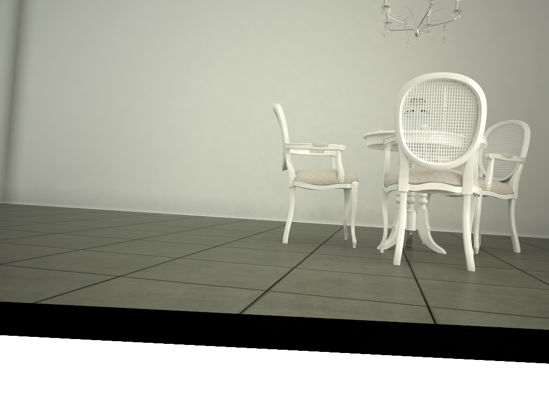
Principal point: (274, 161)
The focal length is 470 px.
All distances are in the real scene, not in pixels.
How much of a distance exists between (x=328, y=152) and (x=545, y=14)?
11.6 feet

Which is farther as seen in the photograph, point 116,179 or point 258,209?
point 116,179

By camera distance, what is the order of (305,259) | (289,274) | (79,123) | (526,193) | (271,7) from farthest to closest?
(79,123) → (271,7) → (526,193) → (305,259) → (289,274)

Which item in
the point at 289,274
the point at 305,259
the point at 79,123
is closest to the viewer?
the point at 289,274

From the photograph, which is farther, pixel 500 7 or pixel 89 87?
pixel 89 87

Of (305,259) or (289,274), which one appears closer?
(289,274)

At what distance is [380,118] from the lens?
5851mm

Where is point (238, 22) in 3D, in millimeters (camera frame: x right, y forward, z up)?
(-478, 6346, 1855)

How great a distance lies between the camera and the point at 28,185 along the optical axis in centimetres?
687

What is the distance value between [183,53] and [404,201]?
4.61 meters

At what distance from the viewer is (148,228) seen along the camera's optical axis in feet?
13.5

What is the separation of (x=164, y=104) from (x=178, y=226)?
2.56 m

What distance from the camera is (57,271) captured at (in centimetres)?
196

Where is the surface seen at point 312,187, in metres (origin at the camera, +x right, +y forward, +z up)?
(0.28, 3.42, -0.19)

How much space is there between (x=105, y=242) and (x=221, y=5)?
4335mm

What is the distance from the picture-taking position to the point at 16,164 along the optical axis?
6937 mm

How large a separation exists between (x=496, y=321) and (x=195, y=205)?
16.7ft

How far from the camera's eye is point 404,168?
105 inches

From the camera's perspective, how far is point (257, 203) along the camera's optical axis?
611cm

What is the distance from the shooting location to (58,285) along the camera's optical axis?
1.70 meters

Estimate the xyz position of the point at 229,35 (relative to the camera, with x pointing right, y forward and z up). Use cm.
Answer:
(-61, 636, 169)

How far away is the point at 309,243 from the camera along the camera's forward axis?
11.6 ft

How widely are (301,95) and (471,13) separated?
2266 mm
